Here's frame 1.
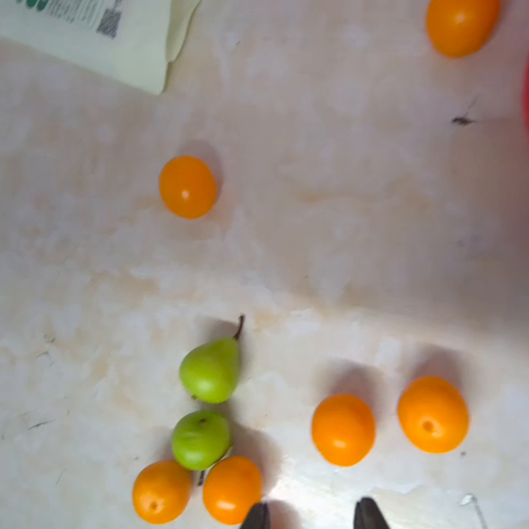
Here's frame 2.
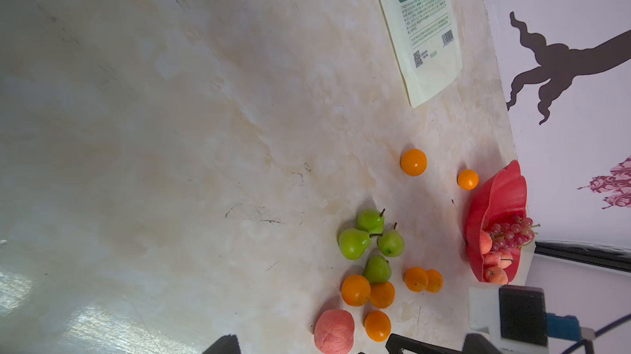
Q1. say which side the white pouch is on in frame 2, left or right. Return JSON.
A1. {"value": "right"}

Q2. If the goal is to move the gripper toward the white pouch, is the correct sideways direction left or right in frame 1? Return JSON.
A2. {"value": "left"}

